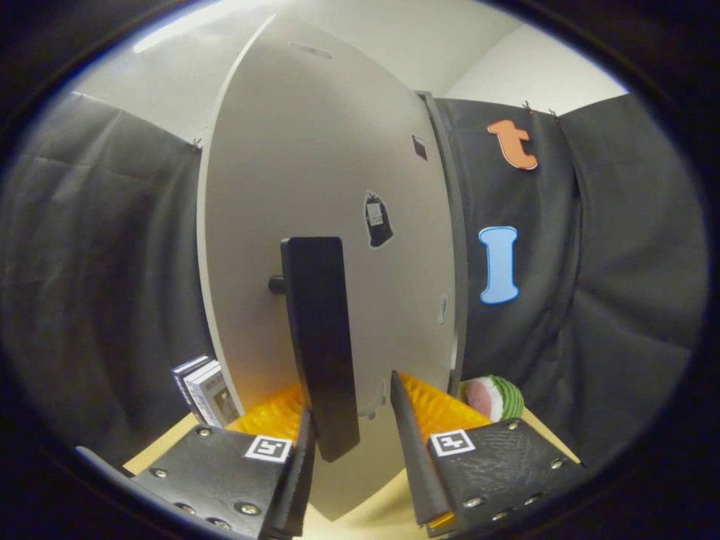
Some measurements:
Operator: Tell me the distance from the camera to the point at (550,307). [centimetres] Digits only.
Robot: 77.3
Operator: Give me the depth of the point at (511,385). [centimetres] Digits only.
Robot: 53.5
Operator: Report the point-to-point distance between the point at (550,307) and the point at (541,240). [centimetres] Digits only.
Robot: 31.3
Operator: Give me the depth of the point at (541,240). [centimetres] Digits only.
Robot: 75.0
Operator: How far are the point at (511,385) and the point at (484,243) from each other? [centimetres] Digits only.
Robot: 55.1
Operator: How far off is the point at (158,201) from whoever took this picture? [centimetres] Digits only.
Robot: 69.3
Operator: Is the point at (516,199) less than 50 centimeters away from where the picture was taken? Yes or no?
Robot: no
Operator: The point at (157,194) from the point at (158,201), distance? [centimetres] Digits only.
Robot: 3.4
